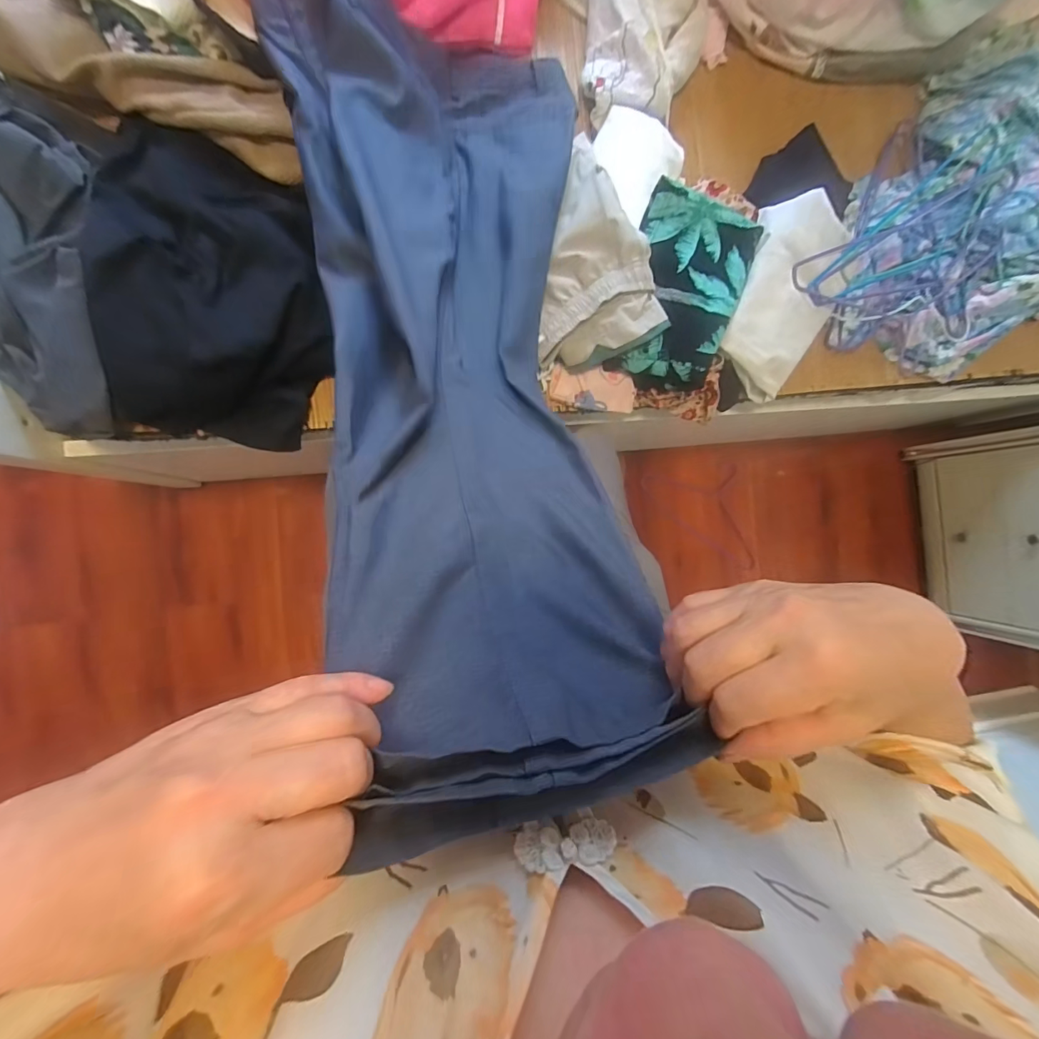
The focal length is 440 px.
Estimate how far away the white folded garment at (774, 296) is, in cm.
67.5
